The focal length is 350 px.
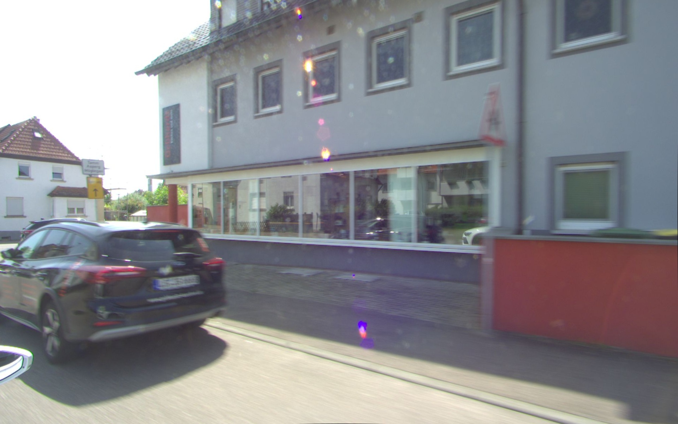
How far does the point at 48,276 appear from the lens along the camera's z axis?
3.81 meters

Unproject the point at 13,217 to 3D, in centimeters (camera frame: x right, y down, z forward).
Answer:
(-2469, -11, 2627)

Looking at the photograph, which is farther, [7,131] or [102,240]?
[7,131]

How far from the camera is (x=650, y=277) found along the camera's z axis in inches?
142

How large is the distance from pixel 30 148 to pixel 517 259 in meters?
35.3

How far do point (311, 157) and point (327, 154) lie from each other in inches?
22.0

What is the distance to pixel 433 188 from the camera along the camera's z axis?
34.8 ft

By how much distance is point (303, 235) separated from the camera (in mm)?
9526

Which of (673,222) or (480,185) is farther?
(480,185)

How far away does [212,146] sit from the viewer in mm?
11677

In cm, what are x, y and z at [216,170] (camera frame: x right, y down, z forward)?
(-383, -144, 1084)

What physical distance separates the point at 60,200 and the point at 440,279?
32.3 metres

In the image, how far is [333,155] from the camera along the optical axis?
29.0ft

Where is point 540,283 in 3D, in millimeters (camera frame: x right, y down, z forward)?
(2428, 750, 4181)

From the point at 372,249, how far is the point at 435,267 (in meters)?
1.60

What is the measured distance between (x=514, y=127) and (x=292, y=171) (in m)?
5.52

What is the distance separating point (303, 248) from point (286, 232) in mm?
953

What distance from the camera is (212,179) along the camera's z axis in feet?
37.7

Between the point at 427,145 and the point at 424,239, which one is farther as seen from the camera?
the point at 424,239

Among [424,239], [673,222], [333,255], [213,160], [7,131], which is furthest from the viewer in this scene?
[7,131]

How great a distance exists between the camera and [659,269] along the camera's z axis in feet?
11.7

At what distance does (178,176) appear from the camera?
12.2 metres

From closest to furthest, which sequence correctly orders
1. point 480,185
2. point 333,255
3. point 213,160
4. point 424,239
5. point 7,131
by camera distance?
point 424,239
point 333,255
point 480,185
point 213,160
point 7,131
